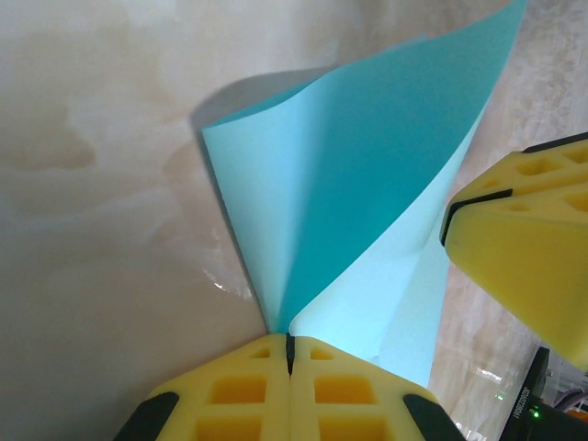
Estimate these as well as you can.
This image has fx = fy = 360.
* **the point at 552,332 distance from viewpoint:** 8.1 centimetres.
* **nearer of the point at 194,420 and the point at 419,180:** The point at 194,420.
* **viewer distance to the point at 327,183:** 8.8 centimetres.
* **depth at the point at 577,121:** 35.9 centimetres.
* **the point at 81,386 z-depth:** 6.1 centimetres.
* **the point at 164,73 distance to camera:** 6.3 centimetres.
* **the point at 327,183 to the point at 552,332 dist:** 6.2 centimetres.
* **3D dist the point at 164,73 to the point at 81,386:** 5.6 centimetres.
